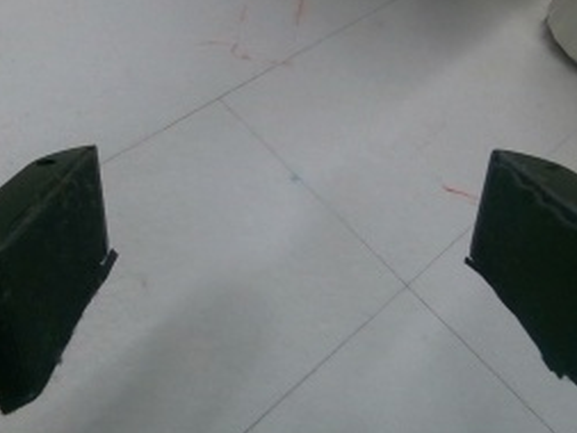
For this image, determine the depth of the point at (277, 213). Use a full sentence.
The point at (277, 213) lies at roughly 6.2 inches from the camera.
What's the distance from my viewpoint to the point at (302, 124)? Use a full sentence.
The camera is separated from the point at (302, 124) by 7.0 inches.
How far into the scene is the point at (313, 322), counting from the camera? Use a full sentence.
The z-distance from the camera to the point at (313, 322) is 5.6 inches.
